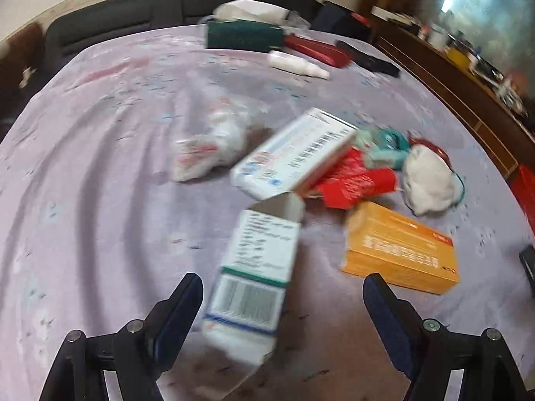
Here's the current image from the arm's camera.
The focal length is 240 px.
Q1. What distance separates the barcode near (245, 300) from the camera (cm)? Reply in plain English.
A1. The barcode near (245, 300) is at a depth of 10.8 cm.

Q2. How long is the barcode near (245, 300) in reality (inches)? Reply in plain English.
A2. Measured end to end, the barcode near (245, 300) is approximately 1.2 in.

